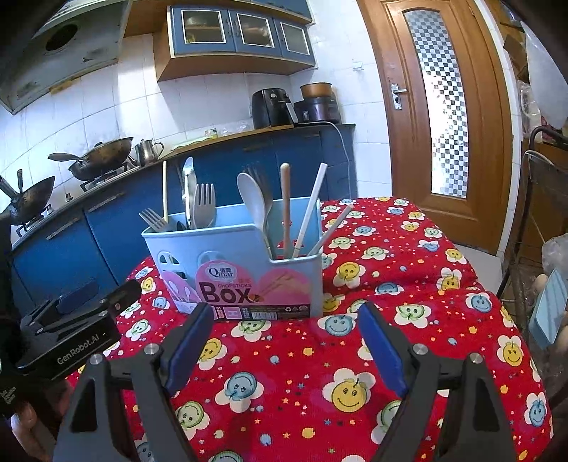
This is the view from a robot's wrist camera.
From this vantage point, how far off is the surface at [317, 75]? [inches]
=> 50.8 inches
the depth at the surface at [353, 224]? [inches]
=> 14.6 inches
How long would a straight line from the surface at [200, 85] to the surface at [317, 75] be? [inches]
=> 34.8 inches
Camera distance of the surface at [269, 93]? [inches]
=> 41.8 inches
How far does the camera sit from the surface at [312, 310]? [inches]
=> 8.5 inches
